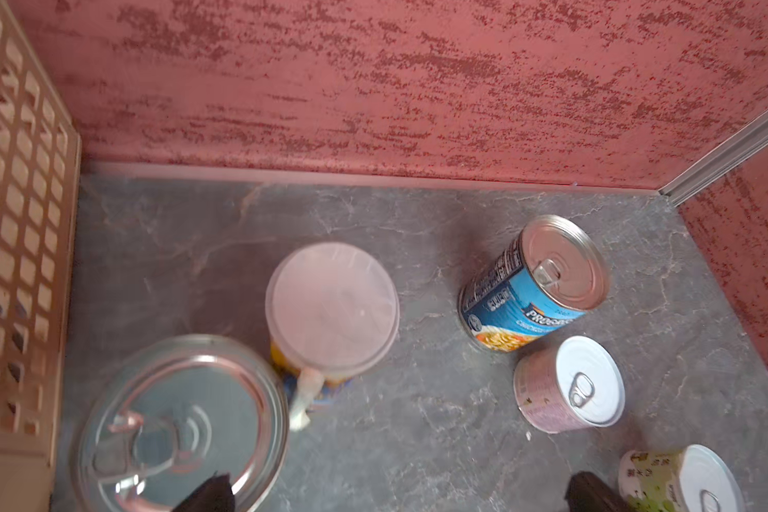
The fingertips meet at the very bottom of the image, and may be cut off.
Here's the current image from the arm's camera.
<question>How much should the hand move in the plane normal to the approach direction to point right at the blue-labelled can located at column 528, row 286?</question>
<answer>Right by 10.2 centimeters, then down by 3.2 centimeters.</answer>
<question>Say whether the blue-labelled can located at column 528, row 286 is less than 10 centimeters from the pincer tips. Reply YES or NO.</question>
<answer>NO.</answer>
